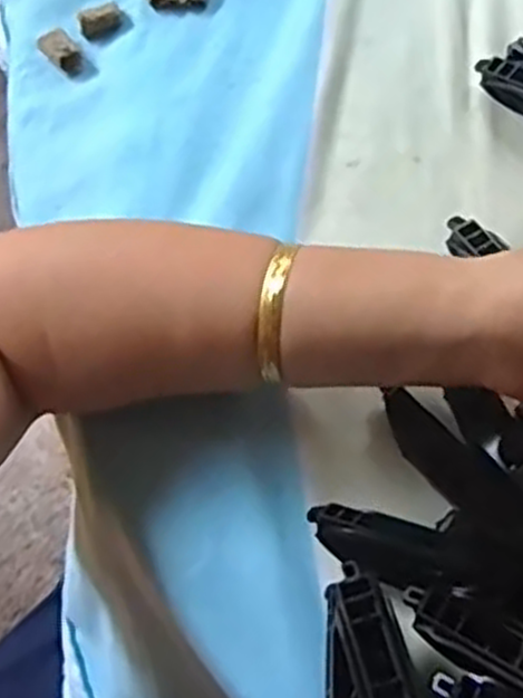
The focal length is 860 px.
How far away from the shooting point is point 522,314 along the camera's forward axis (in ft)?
0.912

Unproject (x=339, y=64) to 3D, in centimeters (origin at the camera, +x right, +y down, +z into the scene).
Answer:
(4.1, -15.0, 44.6)

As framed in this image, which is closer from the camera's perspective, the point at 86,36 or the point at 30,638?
the point at 86,36

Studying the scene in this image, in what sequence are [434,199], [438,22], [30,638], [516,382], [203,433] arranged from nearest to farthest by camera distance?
1. [516,382]
2. [203,433]
3. [434,199]
4. [438,22]
5. [30,638]

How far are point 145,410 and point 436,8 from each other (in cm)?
27.5

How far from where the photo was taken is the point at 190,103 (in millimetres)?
445

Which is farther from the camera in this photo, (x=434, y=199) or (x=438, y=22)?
(x=438, y=22)

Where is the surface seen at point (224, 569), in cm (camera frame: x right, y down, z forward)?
(-1.4, 8.5, 34.4)

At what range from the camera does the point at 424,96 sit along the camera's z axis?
0.437 m

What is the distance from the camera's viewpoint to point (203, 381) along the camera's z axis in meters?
0.338

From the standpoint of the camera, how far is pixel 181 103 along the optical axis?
0.445 meters

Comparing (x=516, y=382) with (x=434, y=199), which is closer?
(x=516, y=382)

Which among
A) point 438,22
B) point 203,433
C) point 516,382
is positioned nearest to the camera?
point 516,382

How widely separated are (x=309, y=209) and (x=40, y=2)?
0.712 feet

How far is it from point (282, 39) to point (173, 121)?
78mm

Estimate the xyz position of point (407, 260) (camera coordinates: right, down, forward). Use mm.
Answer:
(51, -31, 302)

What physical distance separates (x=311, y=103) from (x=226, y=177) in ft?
0.203

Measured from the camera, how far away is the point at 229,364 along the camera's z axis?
32.8cm

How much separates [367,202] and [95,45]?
186 mm

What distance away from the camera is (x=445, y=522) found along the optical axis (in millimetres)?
332

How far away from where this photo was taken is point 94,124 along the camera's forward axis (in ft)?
1.452

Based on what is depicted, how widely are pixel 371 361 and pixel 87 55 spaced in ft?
0.863

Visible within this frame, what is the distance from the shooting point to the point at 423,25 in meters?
0.455
